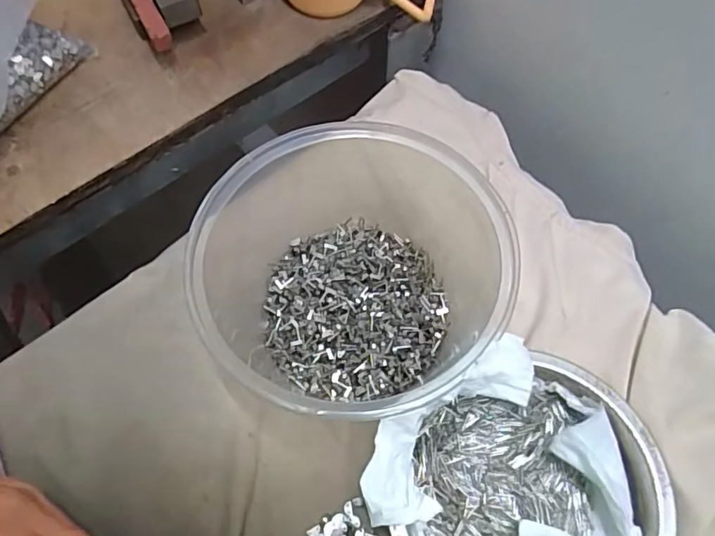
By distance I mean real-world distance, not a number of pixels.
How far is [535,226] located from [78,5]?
1.127ft

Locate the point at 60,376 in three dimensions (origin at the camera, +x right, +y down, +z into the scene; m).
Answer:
(-0.158, 0.058, 0.288)

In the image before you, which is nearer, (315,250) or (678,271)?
(315,250)

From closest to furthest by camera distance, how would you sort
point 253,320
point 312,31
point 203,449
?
point 203,449
point 253,320
point 312,31

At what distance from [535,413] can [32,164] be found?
0.310 metres

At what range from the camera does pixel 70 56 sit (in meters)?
0.337

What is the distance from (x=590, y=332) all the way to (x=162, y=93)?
0.948ft

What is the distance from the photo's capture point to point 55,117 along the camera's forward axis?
0.324m

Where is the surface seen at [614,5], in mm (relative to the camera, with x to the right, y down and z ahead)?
(185, -190, 390)

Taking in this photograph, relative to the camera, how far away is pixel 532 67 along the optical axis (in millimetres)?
444

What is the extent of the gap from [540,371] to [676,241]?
168mm

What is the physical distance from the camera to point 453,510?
255 millimetres

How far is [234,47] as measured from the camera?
35.1cm

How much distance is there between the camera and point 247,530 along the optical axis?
0.818ft

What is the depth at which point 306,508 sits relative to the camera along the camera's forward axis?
0.830ft

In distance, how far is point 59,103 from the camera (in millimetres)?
329

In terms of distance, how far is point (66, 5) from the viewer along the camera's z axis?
375mm

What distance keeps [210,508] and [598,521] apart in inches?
7.16

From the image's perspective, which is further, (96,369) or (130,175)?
(130,175)

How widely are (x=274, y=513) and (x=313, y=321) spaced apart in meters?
0.094

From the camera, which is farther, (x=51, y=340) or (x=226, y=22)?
(x=226, y=22)

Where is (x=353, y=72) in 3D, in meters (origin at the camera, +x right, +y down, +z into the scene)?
(-0.003, -0.156, 0.430)

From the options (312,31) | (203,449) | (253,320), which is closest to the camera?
(203,449)
